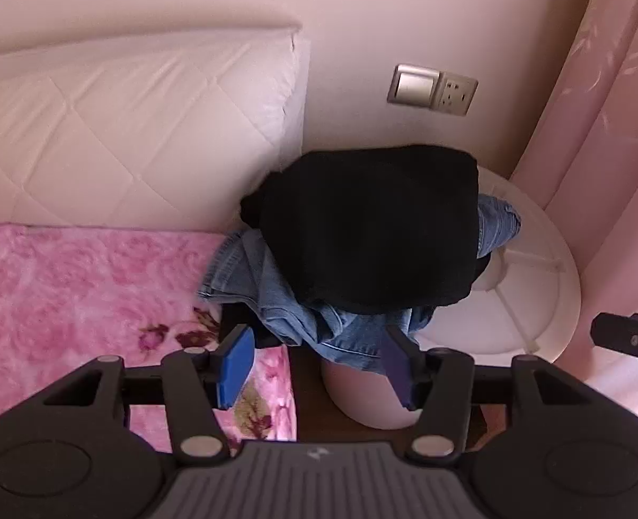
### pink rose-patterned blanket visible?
Yes

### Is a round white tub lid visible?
Yes

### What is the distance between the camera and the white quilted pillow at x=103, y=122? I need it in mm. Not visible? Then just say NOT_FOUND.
The white quilted pillow at x=103, y=122 sits about 496 millimeters away.

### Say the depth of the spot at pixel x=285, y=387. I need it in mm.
Approximately 581 millimeters.

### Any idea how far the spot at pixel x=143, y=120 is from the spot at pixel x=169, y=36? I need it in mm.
~133 millimeters

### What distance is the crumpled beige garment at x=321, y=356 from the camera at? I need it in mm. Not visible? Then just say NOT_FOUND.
NOT_FOUND

